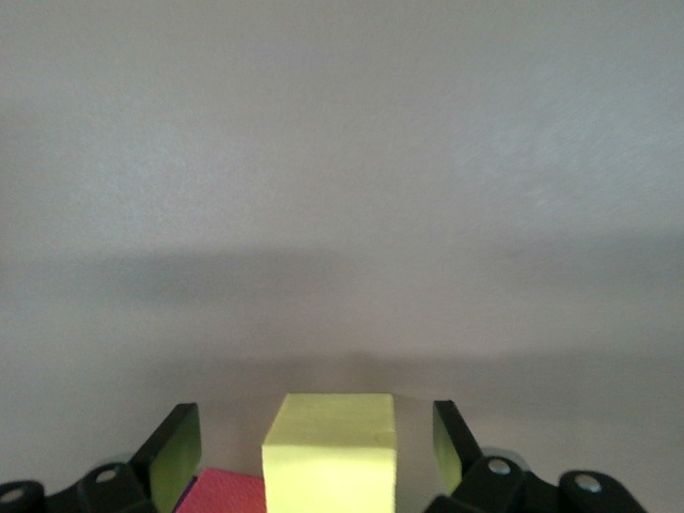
camera range to the yellow block at (x=331, y=451) = 7 inches
true distance the yellow block at (x=331, y=451) to point (x=546, y=250) = 6 inches
depth reading for point (x=199, y=48) = 9 inches
farther object (point (x=1, y=212) | point (x=452, y=70)) = point (x=1, y=212)
depth reading for point (x=546, y=250) = 9 inches
camera-to-point (x=453, y=87) distance = 9 inches
